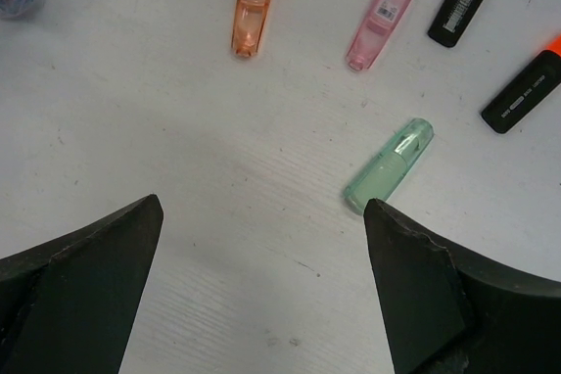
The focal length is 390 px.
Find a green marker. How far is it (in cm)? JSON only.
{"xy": [389, 165], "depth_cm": 27.4}
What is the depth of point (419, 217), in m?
0.282
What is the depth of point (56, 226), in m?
0.267
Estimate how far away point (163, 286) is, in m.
0.265
